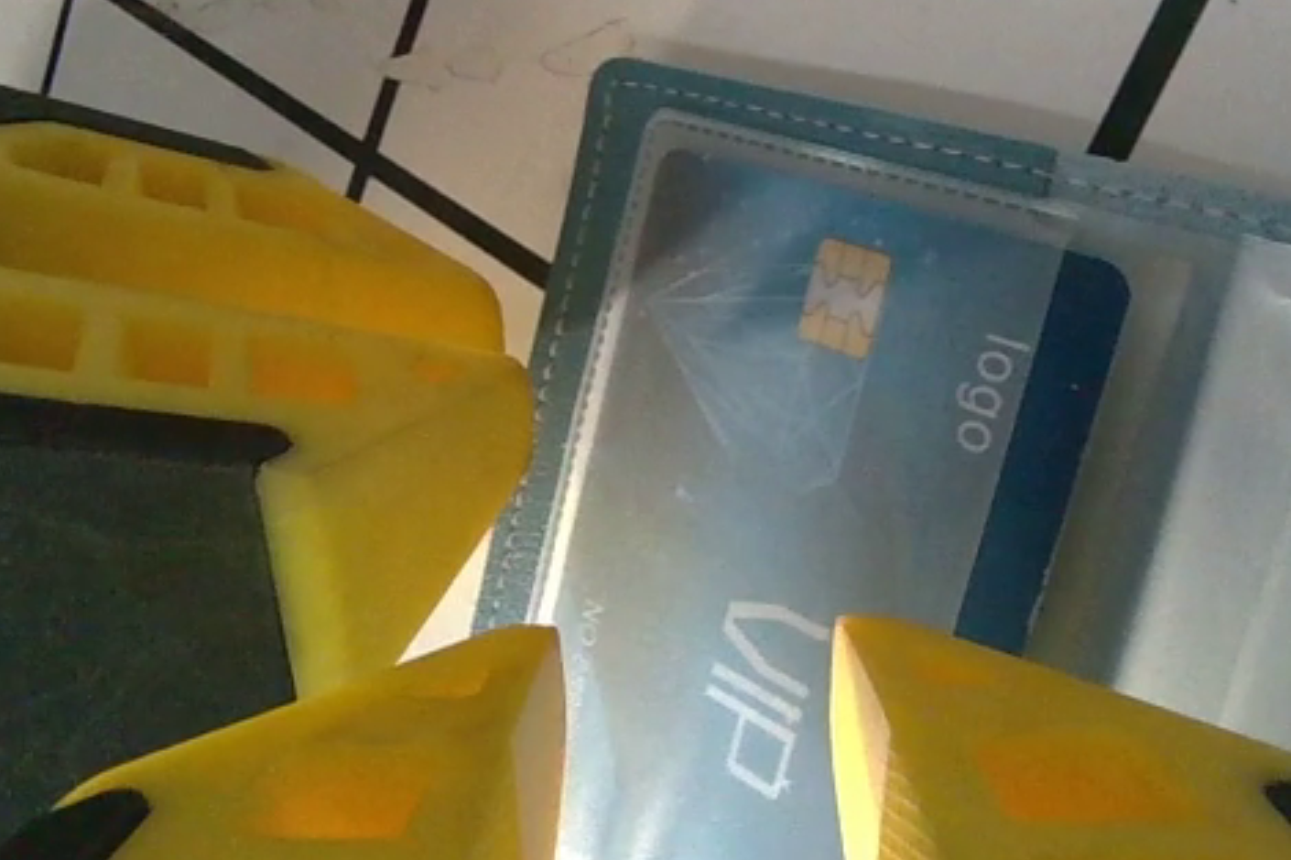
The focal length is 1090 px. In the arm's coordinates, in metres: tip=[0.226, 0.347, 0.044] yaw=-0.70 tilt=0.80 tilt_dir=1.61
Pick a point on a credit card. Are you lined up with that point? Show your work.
Credit card: at (894, 405)
Going straight down, the gripper lands at: (819, 626)
Error right in the picture ~ 0.010 m
Error up in the picture ~ 0.023 m
Picture right, in the arm's axes = (cos(yaw), sin(yaw)) = (cos(-0.70), sin(-0.70)) = (0.765, -0.644)
Picture up, in the arm's axes = (-sin(yaw), cos(yaw)) = (0.644, 0.765)
Move = error right * picture right + error up * picture up = 0.010 * (0.765, -0.644) + 0.023 * (0.644, 0.765) = (0.022, 0.011) m
New position = tip + move = (0.226, 0.347) + (0.022, 0.011) = (0.248, 0.358) m
Length of the move = sqrt(0.022**2 + 0.011**2) = 0.025 m
Lined up (within 0.02 m)? 0.025 >= 0.02, so no
